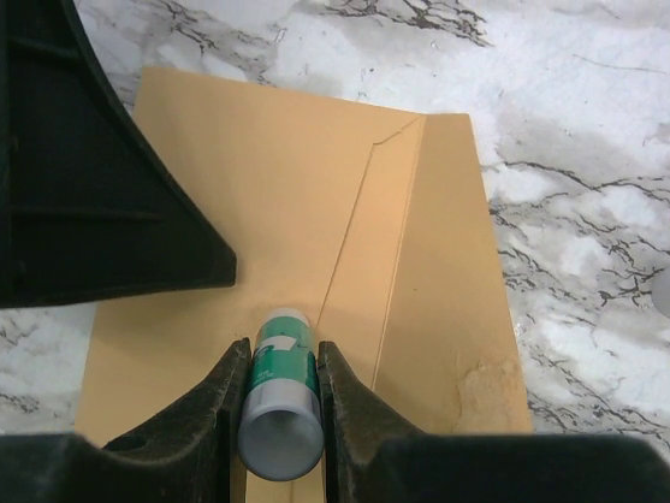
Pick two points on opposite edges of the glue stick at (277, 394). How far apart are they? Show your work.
True span ≈ 1.7 cm
Opposite edges: (247, 394), (318, 394)
Span in pixels = 318 − 247 = 71 px
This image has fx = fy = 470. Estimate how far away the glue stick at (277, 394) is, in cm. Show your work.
Distance from the camera = focal length × true span ÷ span in pixels = 470 × 1.7 ÷ 71 = 11.3 cm
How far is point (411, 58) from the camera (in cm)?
18.0
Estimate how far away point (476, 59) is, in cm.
17.9
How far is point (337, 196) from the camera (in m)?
0.180
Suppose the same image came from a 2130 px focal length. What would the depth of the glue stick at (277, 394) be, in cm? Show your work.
Distance from the camera = focal length × true span ÷ span in pixels = 2130 × 1.7 ÷ 71 = 51.0 cm
